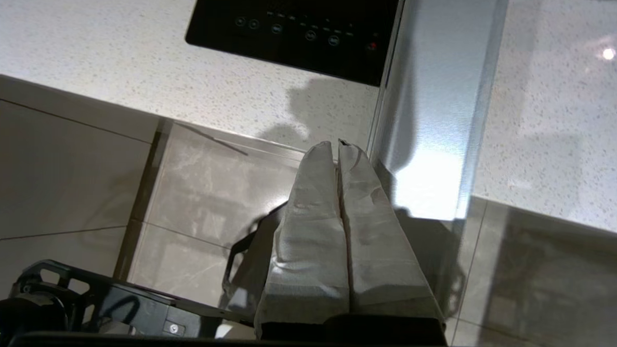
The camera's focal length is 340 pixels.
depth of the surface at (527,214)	39.3 cm
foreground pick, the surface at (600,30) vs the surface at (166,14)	The surface at (600,30)
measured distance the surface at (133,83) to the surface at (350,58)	30.0 cm
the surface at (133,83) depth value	45.8 cm
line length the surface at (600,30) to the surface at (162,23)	54.2 cm
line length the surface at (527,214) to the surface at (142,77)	52.4 cm
